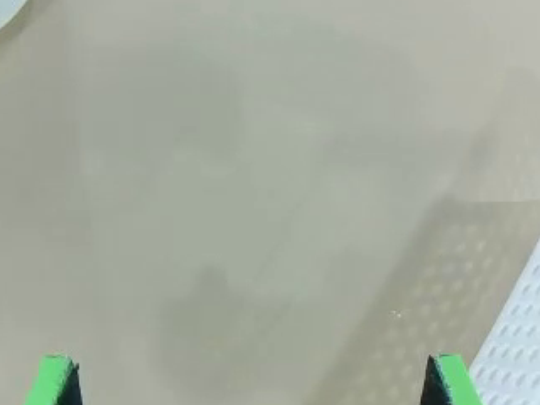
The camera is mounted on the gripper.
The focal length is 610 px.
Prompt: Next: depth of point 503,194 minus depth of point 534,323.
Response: Something like 48 mm.

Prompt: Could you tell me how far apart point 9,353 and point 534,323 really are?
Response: Roughly 228 mm in a straight line.

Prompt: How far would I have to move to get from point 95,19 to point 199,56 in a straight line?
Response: I'd say 52 mm.

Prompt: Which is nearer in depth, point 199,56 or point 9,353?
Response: Closer: point 9,353

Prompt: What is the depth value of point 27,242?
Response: The depth is 244 mm.

